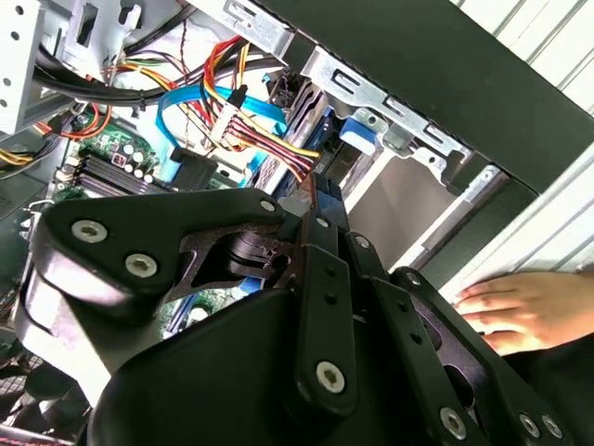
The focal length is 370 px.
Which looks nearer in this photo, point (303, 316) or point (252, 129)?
point (303, 316)

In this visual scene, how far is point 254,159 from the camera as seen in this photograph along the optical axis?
26.4 cm

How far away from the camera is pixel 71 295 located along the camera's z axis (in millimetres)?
68

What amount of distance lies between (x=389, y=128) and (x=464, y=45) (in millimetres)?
48

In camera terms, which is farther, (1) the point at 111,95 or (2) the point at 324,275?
(1) the point at 111,95

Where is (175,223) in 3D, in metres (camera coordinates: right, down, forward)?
(-0.028, 0.001, 0.085)

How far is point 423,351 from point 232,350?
4.2cm

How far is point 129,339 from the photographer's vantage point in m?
0.069

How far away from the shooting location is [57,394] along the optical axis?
1.086 ft

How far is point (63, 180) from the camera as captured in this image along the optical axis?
0.313 metres

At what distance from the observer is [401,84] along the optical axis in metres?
0.142

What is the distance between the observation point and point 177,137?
325 millimetres

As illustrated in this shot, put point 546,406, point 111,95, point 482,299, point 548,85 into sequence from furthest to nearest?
point 482,299, point 111,95, point 548,85, point 546,406

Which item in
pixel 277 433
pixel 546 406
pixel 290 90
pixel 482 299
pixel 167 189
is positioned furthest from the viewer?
pixel 482 299

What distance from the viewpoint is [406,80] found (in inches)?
5.56

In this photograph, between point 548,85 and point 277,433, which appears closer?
point 277,433

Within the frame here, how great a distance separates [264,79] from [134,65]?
0.098 m

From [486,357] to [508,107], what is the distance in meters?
0.102

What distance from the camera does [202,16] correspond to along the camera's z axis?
0.276 m

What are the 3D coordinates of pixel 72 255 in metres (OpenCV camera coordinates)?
(-0.040, 0.006, 0.065)

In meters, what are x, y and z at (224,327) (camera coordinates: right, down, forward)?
(-0.014, 0.021, 0.073)

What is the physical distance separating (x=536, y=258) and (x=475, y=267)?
66 millimetres

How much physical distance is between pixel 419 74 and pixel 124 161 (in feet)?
0.870
